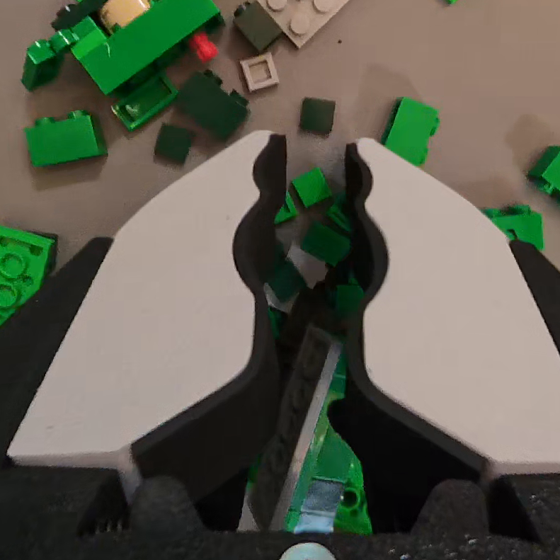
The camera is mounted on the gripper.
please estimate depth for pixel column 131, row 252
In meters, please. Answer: approx. 0.092 meters
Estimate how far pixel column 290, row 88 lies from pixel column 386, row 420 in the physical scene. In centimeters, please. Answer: approx. 9.6 centimeters
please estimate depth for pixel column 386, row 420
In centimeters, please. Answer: approx. 7.2 centimeters
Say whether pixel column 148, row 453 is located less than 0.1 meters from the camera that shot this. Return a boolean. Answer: true
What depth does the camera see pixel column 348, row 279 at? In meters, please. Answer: approx. 0.146 meters
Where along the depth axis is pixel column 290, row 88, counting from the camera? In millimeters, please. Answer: approx. 140 millimeters
